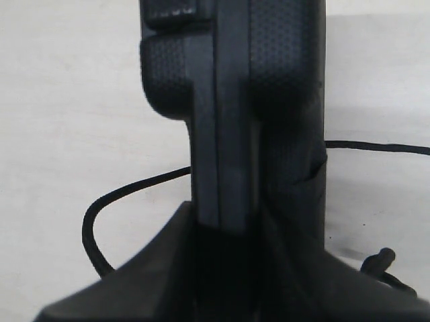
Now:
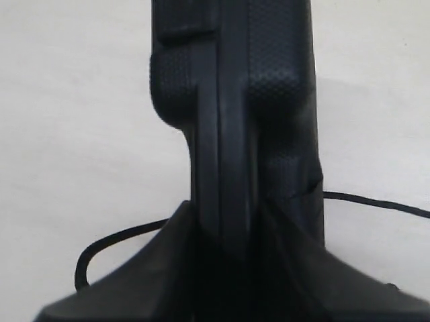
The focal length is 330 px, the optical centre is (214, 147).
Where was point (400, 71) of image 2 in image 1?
out of view
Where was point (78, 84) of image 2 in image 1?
[74, 75]
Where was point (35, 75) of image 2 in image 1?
[39, 73]
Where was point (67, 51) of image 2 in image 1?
[59, 45]
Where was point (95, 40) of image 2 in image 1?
[79, 29]
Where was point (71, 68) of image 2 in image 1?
[65, 60]
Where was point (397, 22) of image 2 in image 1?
out of view
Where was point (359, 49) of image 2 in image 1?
out of view
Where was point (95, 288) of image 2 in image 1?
on the gripper
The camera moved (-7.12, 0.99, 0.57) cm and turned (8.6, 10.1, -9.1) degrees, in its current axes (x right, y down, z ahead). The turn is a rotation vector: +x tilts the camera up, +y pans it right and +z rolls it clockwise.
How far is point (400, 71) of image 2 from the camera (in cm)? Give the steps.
Match in image 1: out of view, so can't triangulate
Depth ≈ 30.6 cm
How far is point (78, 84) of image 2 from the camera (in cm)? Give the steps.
Match in image 1: (74, 75)
Lens distortion: small
With the camera's turn undone = (74, 75) rotated by (-8.6, -10.1, 9.1) degrees = (15, 94)
Parallax in x = 15 - 78 = -63 px
Pixels from centre = 15 - 214 = -199 px
Depth = (focal length × move right - pixels from centre × move ahead) / parallax = (330 × (-7.12) - (-199) × 0.57) / (-63) = (-2349.6 - (-113.43)) / (-63) = -2236.17 / (-63) = 35.5 cm
